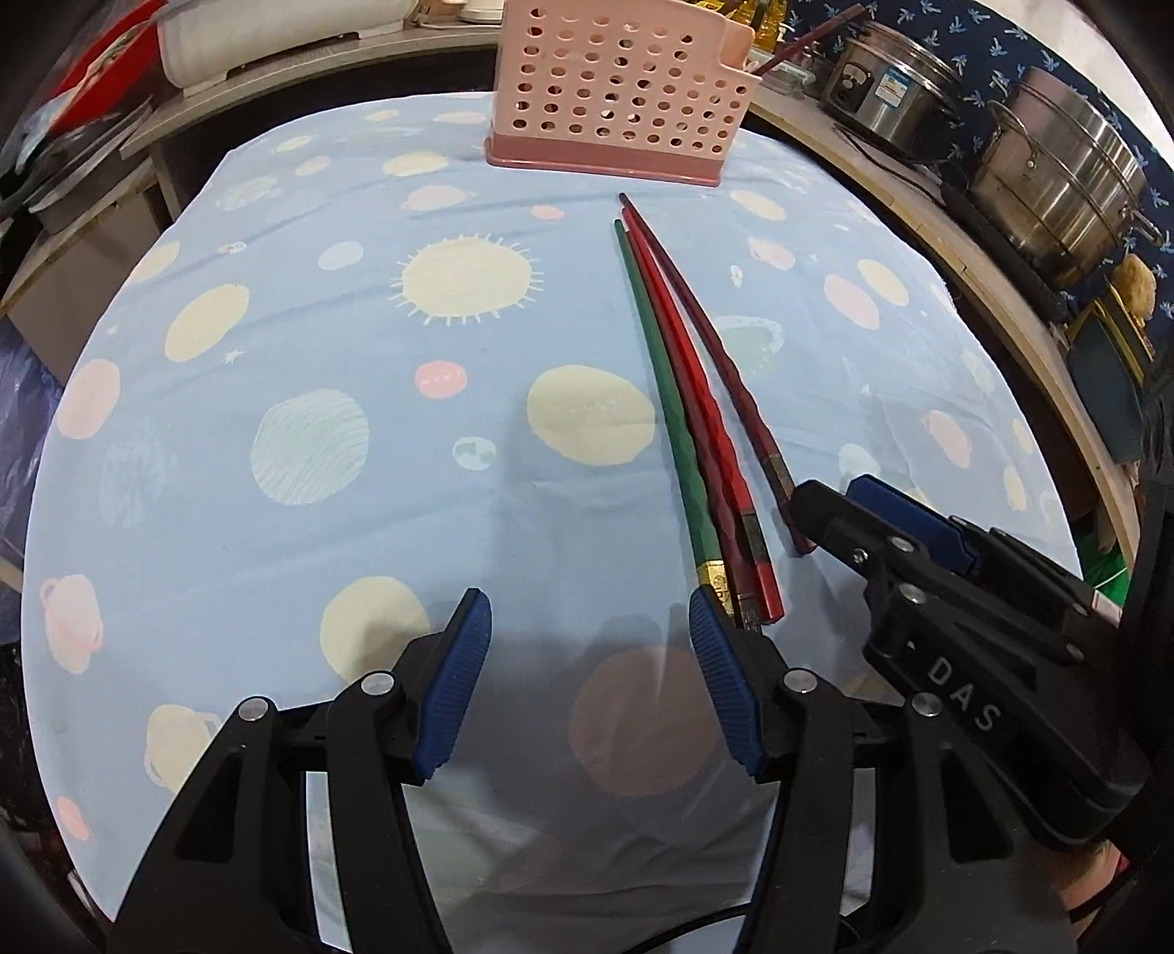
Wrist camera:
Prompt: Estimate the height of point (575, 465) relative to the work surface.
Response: ~0.0in

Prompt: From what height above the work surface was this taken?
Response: ~5.2in

